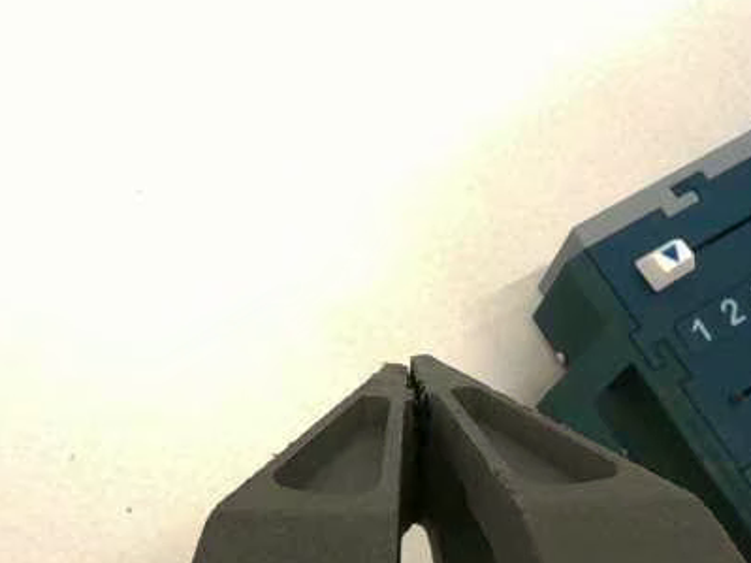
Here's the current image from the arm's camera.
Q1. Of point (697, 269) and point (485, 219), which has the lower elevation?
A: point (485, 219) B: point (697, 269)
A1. A

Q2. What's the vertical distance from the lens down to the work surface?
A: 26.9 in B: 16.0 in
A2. B

